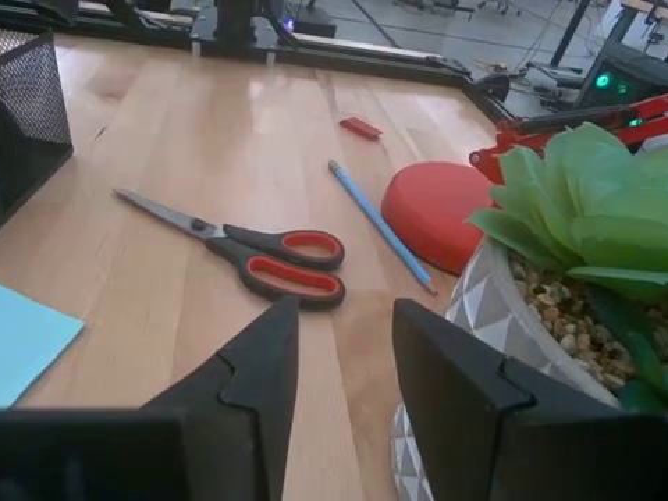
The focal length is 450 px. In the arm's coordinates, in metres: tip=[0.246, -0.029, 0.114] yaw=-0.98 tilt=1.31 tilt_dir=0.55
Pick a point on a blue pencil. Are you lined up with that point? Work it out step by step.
Blue pencil: at (379, 221)
Spot straight below the gripper: below the picture
Gap right in the picture ≈ 0.068 m
Gap up in the picture ≈ 0.235 m
Picture right, in the arm's axes = (cos(yaw), sin(yaw)) = (cos(-0.98), sin(-0.98)) = (0.557, -0.830)
Picture up, in the arm's axes = (-sin(yaw), cos(yaw)) = (0.830, 0.557)
Move = gap right × picture right + gap up × picture up = 0.068 × (0.557, -0.830) + 0.235 × (0.830, 0.557) = (0.233, 0.074) m
New position = tip + move = (0.246, -0.029) + (0.233, 0.074) = (0.479, 0.045) m
Distance to move = √(0.233² + 0.074²) = 0.244 m
Lined up (within 0.02 m)? 0.244 ≥ 0.02, so no
